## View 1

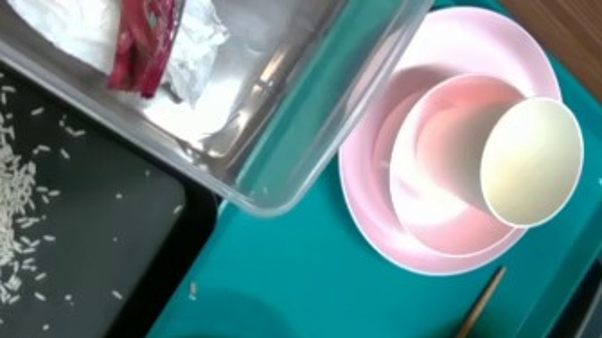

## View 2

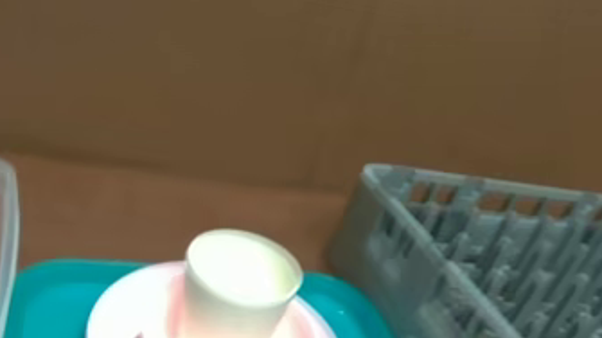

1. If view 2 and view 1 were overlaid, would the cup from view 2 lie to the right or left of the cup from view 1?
left
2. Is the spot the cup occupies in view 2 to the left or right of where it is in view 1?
left
